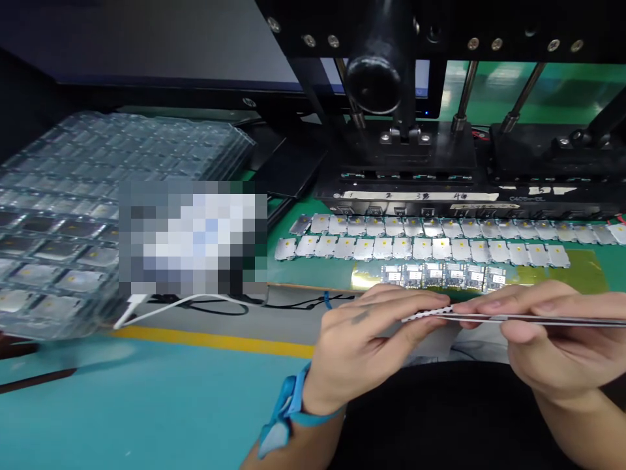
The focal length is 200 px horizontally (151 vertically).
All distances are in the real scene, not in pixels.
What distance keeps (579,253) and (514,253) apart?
0.08 meters

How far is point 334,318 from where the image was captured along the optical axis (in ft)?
0.51

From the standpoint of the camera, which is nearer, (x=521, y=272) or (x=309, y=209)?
(x=521, y=272)

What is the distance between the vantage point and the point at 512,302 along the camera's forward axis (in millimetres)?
80

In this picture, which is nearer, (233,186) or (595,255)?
(595,255)

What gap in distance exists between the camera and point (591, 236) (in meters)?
0.12

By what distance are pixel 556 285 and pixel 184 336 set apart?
1.42m

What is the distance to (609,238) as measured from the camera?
0.11m

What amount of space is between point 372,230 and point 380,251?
38 mm

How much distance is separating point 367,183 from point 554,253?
0.783 ft

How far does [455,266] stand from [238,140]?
0.36 m

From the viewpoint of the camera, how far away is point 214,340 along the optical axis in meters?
1.09

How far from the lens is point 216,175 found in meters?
0.35

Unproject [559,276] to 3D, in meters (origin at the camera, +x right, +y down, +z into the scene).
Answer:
(0.247, 0.062, 0.130)

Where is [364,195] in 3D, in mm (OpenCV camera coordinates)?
(49, -55, 217)

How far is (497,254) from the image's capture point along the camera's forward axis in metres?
0.17

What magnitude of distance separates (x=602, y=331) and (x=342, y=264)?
8.80 inches

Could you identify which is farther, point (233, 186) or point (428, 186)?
point (233, 186)

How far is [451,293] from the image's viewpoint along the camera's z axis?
0.17 m

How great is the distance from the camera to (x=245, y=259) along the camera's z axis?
1.089 feet

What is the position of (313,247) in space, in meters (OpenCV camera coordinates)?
(0.001, 0.019, 0.270)
